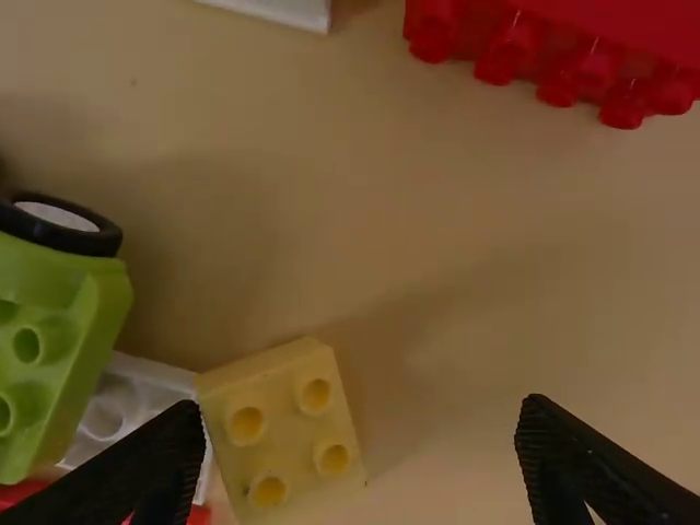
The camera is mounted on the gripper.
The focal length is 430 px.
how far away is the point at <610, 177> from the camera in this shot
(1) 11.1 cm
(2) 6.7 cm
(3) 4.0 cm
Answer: (1)
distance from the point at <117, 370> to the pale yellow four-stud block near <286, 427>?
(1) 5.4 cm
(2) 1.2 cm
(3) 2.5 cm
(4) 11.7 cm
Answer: (1)
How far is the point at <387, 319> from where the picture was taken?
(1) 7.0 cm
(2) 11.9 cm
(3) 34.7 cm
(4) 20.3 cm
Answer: (2)
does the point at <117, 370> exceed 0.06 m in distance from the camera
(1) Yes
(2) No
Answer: (1)
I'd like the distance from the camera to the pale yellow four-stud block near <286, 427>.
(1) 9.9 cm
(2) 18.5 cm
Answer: (1)
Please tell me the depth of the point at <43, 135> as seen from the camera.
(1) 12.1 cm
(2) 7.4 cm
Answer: (1)
